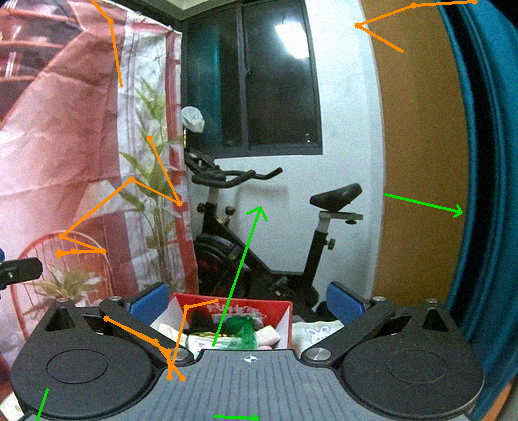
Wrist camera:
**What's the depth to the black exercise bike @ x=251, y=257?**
around 1.268 m

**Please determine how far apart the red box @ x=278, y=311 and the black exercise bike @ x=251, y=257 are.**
around 0.705 m

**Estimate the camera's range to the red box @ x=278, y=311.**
around 0.567 m

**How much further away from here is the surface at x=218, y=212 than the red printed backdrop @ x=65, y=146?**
around 0.787 m

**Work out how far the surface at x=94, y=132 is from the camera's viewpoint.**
around 0.678 m

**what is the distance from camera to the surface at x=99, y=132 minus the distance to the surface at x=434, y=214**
around 0.109 m

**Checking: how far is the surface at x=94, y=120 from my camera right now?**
around 0.669 m

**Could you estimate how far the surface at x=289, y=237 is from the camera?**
around 1.456 m

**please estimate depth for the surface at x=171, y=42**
around 0.922 m

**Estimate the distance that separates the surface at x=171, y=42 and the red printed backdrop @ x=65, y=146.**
around 0.786 m

